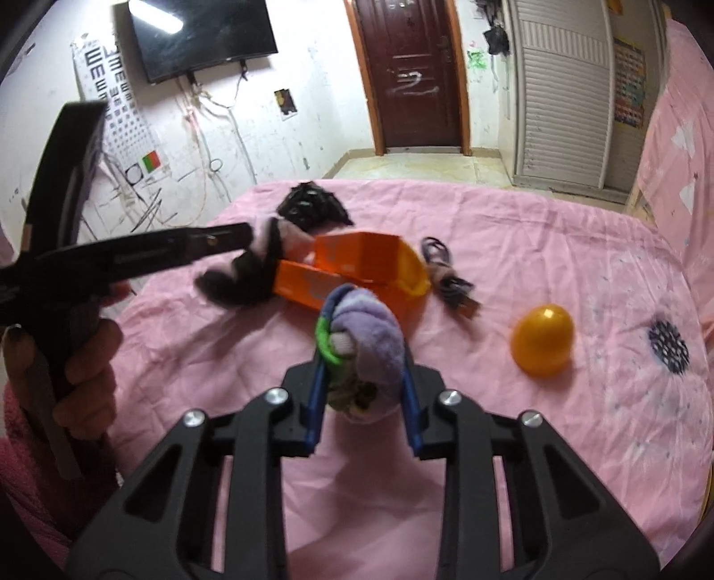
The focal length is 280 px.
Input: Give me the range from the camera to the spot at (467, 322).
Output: about 16.1 cm
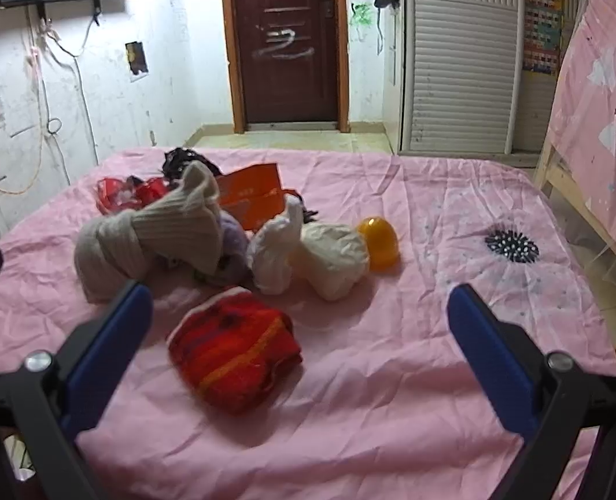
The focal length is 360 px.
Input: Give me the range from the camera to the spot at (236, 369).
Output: about 17.3 cm
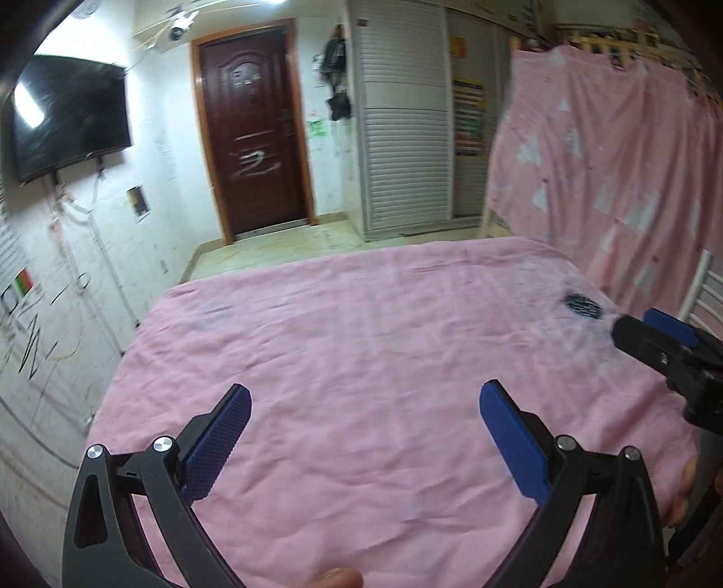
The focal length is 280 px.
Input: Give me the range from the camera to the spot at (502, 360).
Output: about 20.1 cm
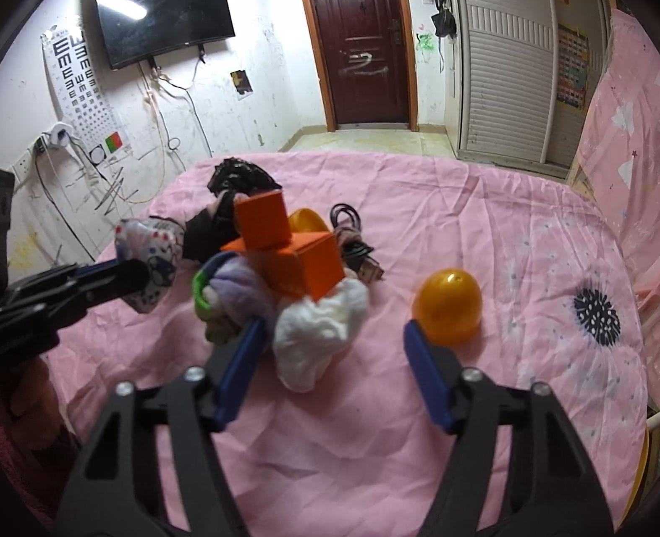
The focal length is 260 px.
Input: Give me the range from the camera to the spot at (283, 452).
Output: about 10.0 cm
